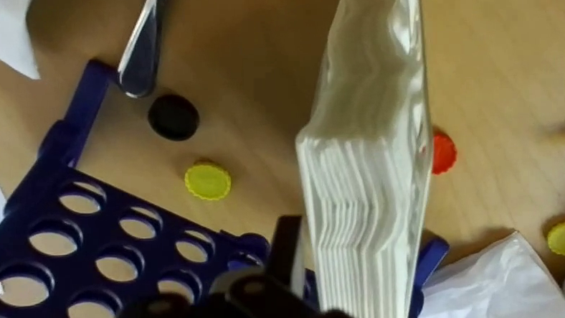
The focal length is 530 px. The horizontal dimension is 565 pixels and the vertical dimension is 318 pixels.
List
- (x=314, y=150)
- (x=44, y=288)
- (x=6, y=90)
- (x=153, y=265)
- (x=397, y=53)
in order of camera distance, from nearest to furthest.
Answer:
1. (x=314, y=150)
2. (x=397, y=53)
3. (x=44, y=288)
4. (x=153, y=265)
5. (x=6, y=90)

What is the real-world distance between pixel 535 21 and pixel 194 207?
274mm

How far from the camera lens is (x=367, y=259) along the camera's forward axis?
0.172 m

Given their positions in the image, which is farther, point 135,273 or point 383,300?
point 135,273

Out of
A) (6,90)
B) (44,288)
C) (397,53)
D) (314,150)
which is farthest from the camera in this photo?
(6,90)

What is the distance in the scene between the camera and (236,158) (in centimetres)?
38.3

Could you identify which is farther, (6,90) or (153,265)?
(6,90)

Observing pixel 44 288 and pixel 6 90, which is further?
pixel 6 90

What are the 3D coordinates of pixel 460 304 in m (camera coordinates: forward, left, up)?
(0.417, -0.146, -0.120)

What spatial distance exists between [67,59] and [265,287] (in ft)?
0.925

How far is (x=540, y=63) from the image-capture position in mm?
297

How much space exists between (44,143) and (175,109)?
7.8 centimetres

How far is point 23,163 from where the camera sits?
0.409m

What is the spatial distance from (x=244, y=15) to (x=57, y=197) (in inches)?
5.86

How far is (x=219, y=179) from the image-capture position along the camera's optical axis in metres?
0.391

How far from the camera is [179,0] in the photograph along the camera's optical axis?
12.31 inches

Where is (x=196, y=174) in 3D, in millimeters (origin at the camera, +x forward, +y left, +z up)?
(391, 61, -11)

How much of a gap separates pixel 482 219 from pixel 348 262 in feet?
0.792

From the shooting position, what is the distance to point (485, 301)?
0.409 m

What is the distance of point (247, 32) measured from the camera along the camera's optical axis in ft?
1.046

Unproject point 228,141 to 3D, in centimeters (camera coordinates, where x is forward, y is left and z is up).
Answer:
(37.3, 3.7, 1.2)

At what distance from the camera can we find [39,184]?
0.315 m

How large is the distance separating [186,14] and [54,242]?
14.9 centimetres
